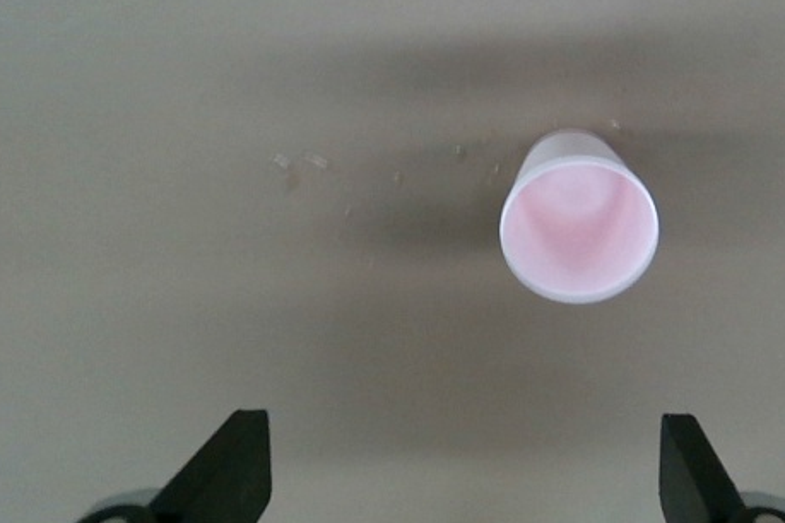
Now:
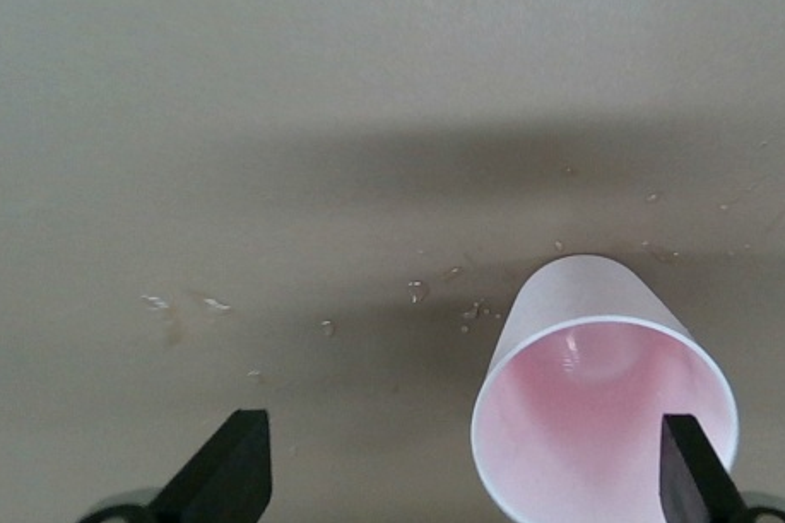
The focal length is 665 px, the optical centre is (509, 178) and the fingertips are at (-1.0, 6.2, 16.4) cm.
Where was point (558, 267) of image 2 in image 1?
[553, 137]
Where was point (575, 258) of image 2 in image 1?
[565, 132]
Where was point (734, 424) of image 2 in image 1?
[655, 234]
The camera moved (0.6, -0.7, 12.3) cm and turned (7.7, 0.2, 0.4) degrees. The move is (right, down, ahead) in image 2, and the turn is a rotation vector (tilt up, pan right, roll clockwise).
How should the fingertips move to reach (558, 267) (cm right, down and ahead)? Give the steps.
Match in image 1: (553, 137)
Lens distortion: small
With the camera's turn undone = (553, 137) rotated by (-7.7, -0.2, -0.4) degrees = (551, 226)
Disparity in y = 226 − 267 = -41 px
Pixels from centre = 226 − 178 = 48 px
Depth = (focal length × move down − pixels from centre × move ahead) / disparity = (665 × (-0.7) − 48 × 12.3) / (-41) = (-465.5 − 590.4) / (-41) = -1055.9 / (-41) = 25.8 cm
Right of the camera = (x − centre x) × depth / focal length = (558 − 509) × 25.8 / 665 = 1.9 cm
Down from the camera = (y − centre y) × depth / focal length = (267 − 178) × 25.8 / 665 = 3.5 cm
Offset = (right, down, depth) − fingertips = (1.9, 3.5, 25.8) − (-1.0, 6.2, 16.4) = (2.9, -2.7, 9.4) cm
Would the fingertips close on that exact spot? no
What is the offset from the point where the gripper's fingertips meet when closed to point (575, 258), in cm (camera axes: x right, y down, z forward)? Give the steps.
Match in image 1: (565, 132)
Lens distortion: small
With the camera's turn undone = (565, 132) rotated by (-7.7, -0.2, -0.4) degrees = (563, 221)
Disparity in y = 221 − 258 = -37 px
Pixels from centre = 221 − 178 = 43 px
Depth = (focal length × move down − pixels from centre × move ahead) / disparity = (665 × (-0.7) − 43 × 12.3) / (-37) = (-465.5 − 528.9) / (-37) = -994.4 / (-37) = 26.9 cm
Right of the camera = (x − centre x) × depth / focal length = (575 − 509) × 26.9 / 665 = 2.7 cm
Down from the camera = (y − centre y) × depth / focal length = (258 − 178) × 26.9 / 665 = 3.2 cm
Offset = (right, down, depth) − fingertips = (2.7, 3.2, 26.9) − (-1.0, 6.2, 16.4) = (3.7, -3.0, 10.5) cm
Would the fingertips close on that exact spot? no
